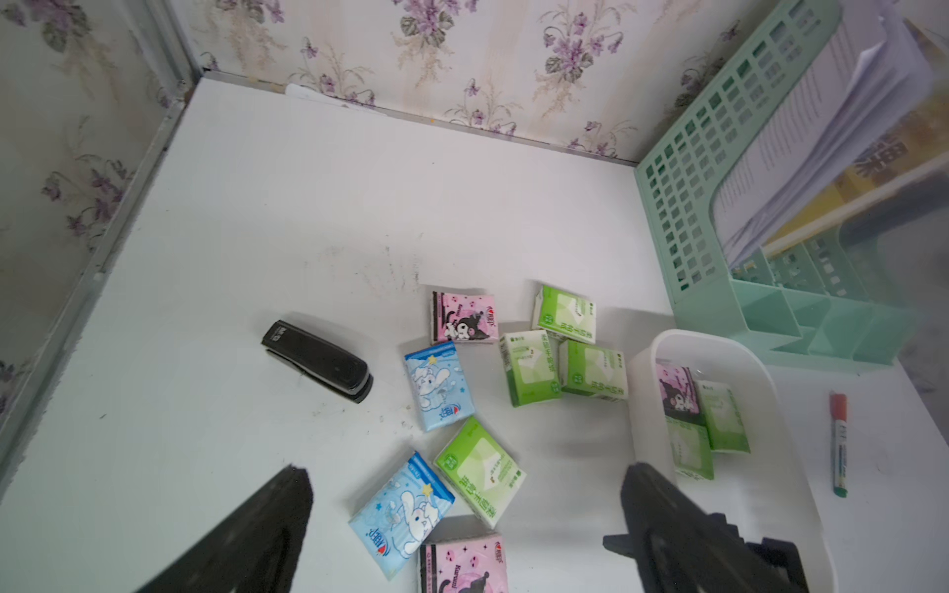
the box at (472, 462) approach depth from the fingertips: 14.6 cm.
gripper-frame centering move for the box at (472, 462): Right by 0.4 cm / down by 18.3 cm.
